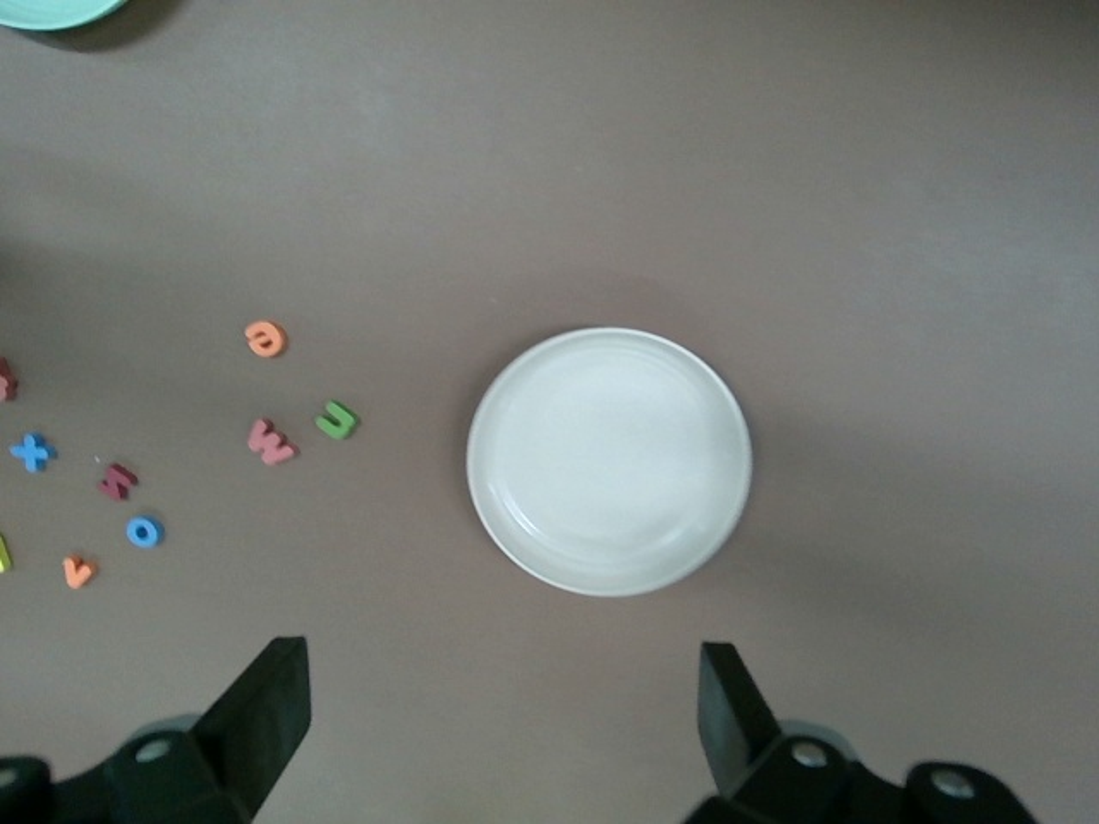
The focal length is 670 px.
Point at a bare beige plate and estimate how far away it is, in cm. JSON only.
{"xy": [612, 462], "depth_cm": 48.9}
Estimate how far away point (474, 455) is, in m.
0.475
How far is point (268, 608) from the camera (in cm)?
54.3
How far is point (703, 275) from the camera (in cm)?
46.0
